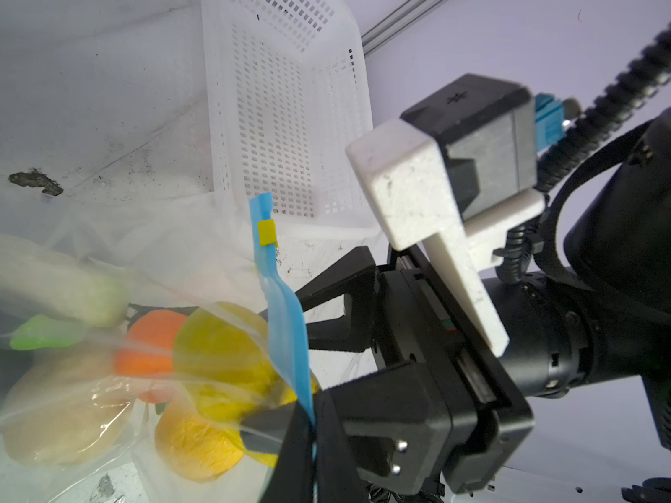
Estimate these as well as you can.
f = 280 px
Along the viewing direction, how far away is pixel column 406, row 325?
About 0.127 m
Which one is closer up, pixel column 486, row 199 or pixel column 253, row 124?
Pixel column 486, row 199
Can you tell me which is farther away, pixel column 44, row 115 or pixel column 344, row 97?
Pixel column 344, row 97
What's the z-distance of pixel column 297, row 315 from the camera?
About 0.102 m
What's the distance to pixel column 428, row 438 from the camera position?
About 0.101 m
